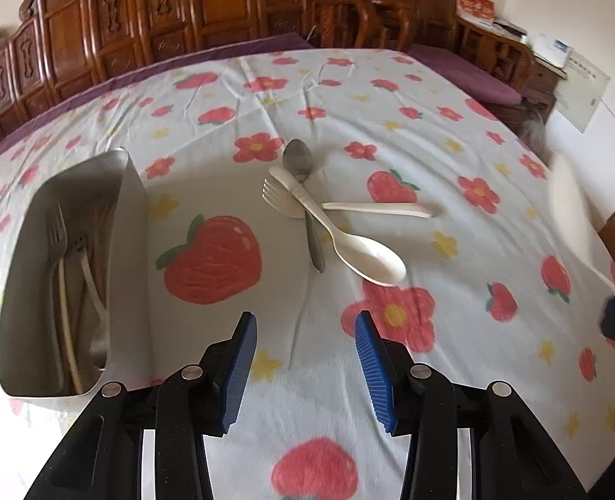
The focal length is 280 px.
farther of pixel (176, 64) and the white fork near (280, 201): Pixel (176, 64)
range the metal spoon near (297, 156) to the grey metal tray near (133, 221): 16.0 cm
nearer item, pixel (123, 325) vs the white plastic spoon near (372, 258): Pixel (123, 325)
spatial distance pixel (123, 325) to the white fork near (280, 201): 15.9 cm
